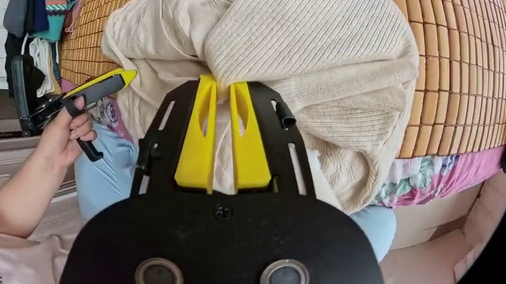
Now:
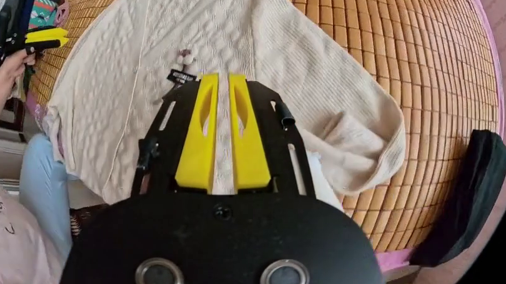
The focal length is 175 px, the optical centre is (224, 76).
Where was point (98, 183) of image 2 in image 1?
hidden
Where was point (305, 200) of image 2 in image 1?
on the gripper
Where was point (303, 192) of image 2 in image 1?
on the gripper
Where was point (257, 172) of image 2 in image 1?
on the gripper
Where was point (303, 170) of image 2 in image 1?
on the gripper
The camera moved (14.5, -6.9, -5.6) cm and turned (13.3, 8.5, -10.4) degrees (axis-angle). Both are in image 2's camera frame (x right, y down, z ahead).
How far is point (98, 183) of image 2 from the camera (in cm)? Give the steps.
In image 1: hidden, so can't triangulate
Estimated depth ≈ 24.1 cm
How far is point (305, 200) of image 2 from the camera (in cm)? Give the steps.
In image 1: it moves with the camera, so can't triangulate
Estimated depth ≈ 4.6 cm
